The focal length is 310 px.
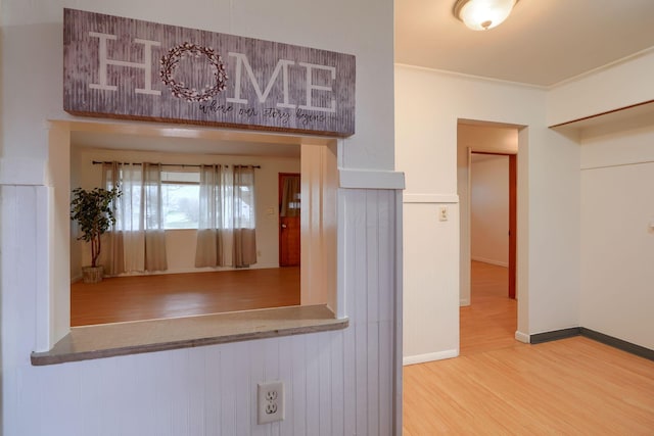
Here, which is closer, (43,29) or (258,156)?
(43,29)

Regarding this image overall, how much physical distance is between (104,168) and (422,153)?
534cm

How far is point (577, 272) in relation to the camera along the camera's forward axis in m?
2.95

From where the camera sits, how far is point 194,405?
3.30 feet

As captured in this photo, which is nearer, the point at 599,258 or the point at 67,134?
the point at 67,134

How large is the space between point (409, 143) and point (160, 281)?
4.59 m

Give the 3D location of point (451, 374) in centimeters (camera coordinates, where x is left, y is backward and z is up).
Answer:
(-90, -228, -114)

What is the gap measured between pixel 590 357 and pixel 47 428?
11.0 feet

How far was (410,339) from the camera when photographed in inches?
94.9

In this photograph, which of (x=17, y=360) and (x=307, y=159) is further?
(x=307, y=159)

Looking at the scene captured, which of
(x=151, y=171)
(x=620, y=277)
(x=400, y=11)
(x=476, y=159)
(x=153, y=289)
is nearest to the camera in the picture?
(x=400, y=11)

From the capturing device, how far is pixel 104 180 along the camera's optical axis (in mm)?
5277

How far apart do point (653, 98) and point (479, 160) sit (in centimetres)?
495

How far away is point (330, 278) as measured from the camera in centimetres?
121

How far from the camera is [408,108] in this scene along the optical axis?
7.87ft

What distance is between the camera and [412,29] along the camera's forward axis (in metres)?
1.87

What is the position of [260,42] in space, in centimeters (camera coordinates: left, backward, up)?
(21, -100, 56)

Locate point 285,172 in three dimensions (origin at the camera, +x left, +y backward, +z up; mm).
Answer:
(859, -6504, 954)

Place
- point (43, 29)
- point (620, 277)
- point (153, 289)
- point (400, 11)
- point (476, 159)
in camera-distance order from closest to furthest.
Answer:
point (43, 29) → point (400, 11) → point (620, 277) → point (153, 289) → point (476, 159)

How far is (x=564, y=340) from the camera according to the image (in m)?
2.84

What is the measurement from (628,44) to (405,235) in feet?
6.26

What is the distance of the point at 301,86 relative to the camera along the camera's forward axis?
3.43ft

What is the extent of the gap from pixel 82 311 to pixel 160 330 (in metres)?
3.31
